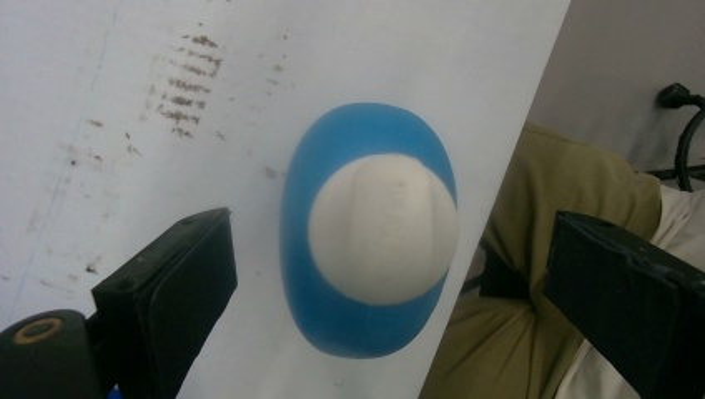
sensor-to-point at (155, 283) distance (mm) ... 64
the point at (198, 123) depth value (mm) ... 254
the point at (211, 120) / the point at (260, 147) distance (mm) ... 39
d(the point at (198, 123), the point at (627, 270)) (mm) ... 255
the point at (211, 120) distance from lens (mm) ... 255
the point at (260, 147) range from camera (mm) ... 258
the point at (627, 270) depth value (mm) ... 69
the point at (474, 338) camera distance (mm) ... 425
